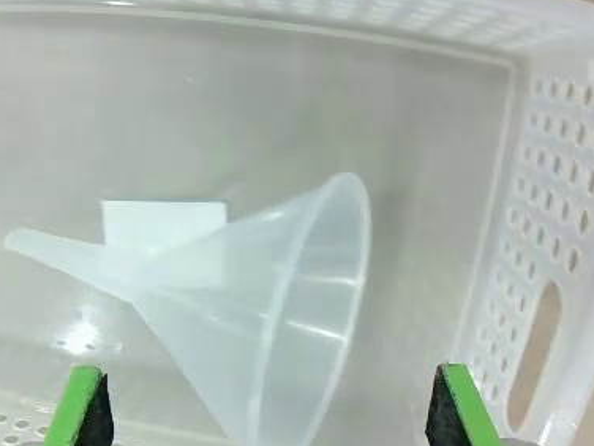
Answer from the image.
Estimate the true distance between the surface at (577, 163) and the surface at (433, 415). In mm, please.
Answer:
88
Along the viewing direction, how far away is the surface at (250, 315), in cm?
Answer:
23.4
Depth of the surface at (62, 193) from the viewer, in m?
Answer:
0.224
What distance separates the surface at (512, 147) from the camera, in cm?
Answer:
21.1
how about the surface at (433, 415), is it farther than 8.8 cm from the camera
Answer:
yep
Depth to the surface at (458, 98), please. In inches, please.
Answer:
8.2
